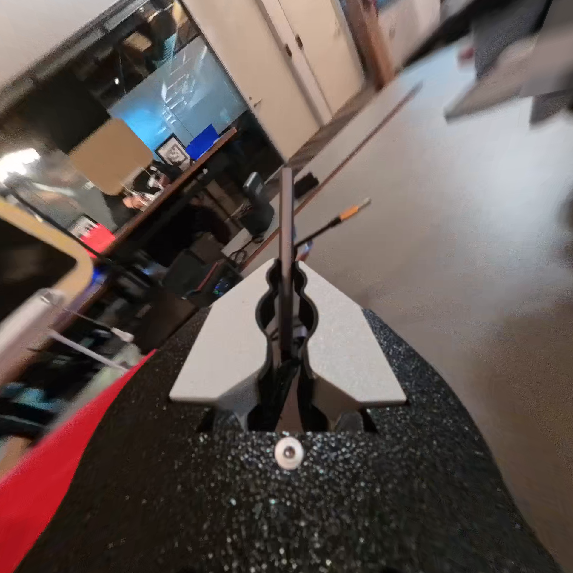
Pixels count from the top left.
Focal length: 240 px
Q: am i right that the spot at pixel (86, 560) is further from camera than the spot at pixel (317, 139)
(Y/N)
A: N.
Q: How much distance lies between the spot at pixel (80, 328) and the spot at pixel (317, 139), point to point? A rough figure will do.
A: About 392 centimeters.
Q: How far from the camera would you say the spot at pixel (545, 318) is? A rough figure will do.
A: About 13 centimeters.
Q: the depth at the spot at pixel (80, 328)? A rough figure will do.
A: About 146 centimeters.
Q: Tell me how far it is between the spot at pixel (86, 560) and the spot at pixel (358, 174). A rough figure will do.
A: About 45 centimeters.
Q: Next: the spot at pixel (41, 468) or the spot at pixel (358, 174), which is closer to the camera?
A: The spot at pixel (41, 468).
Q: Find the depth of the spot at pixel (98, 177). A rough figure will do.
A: About 125 centimeters.
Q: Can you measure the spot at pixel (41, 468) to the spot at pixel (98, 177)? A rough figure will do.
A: About 151 centimeters.
